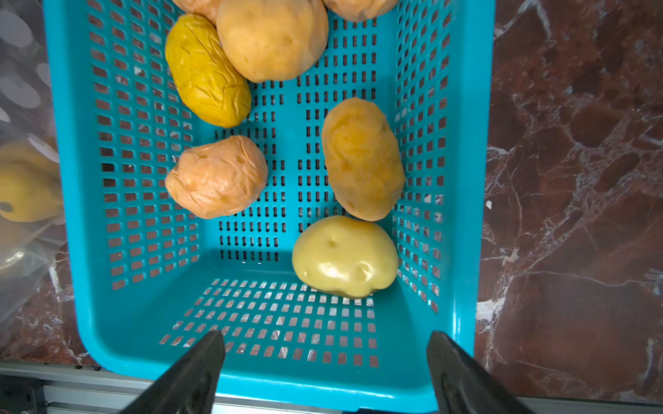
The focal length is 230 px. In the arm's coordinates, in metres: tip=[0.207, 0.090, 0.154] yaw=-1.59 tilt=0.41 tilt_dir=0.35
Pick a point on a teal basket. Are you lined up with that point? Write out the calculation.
Teal basket: at (323, 389)
Spot straight below the gripper: (342, 266)
Gap right in the picture ≈ -0.008 m
Gap up in the picture ≈ -0.059 m
Picture right, in the arm's axes = (cos(yaw), sin(yaw)) = (cos(-1.59), sin(-1.59)) = (-0.019, -1.000)
Picture up, in the arm's axes = (-sin(yaw), cos(yaw)) = (1.000, -0.019)
Move = gap right × picture right + gap up × picture up = -0.008 × (-0.019, -1.000) + (-0.059) × (1.000, -0.019) = (-0.059, 0.009) m
New position = tip + move = (0.207, 0.090) + (-0.059, 0.009) = (0.148, 0.099) m
Distance to move = √((-0.059)² + 0.009²) = 0.060 m
Lined up (within 0.02 m)? 0.060 ≥ 0.02, so no
